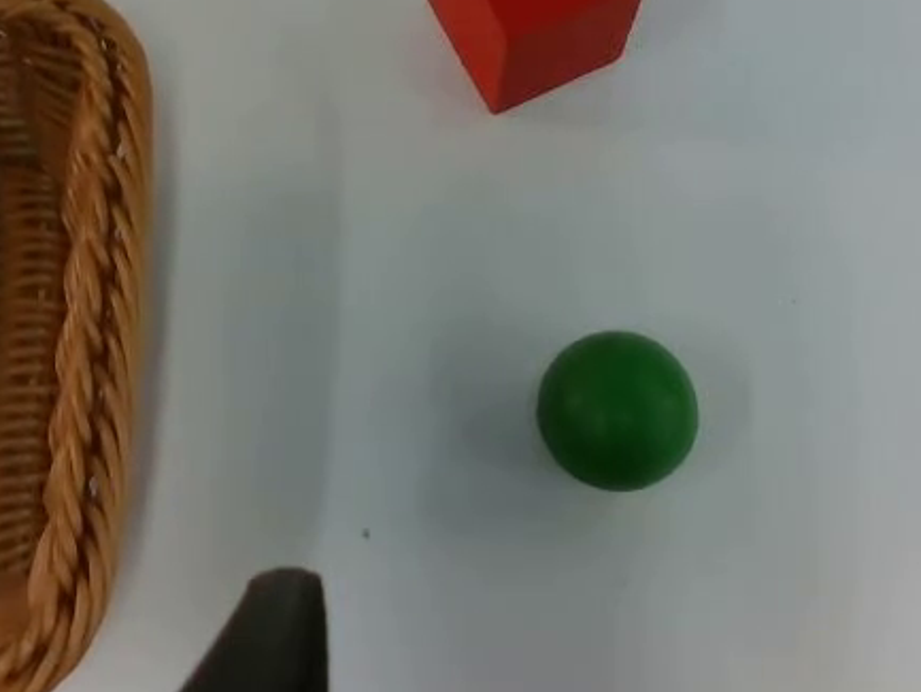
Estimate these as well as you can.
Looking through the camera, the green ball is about fourteen inches away.
